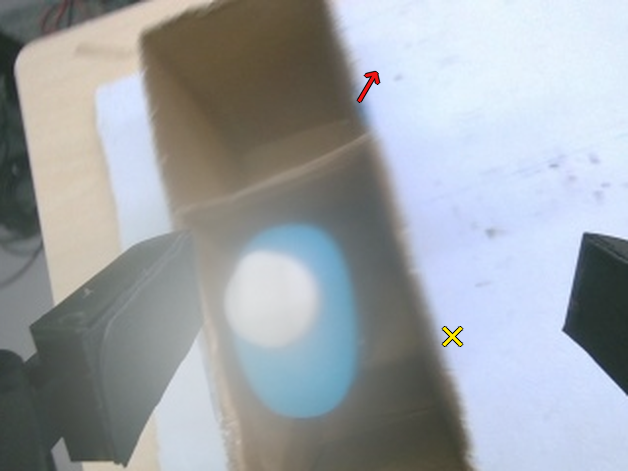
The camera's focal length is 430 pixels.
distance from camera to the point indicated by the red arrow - 36.8 cm.
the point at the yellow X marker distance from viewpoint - 31.9 cm.
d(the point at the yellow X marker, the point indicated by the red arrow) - 23.0 cm.
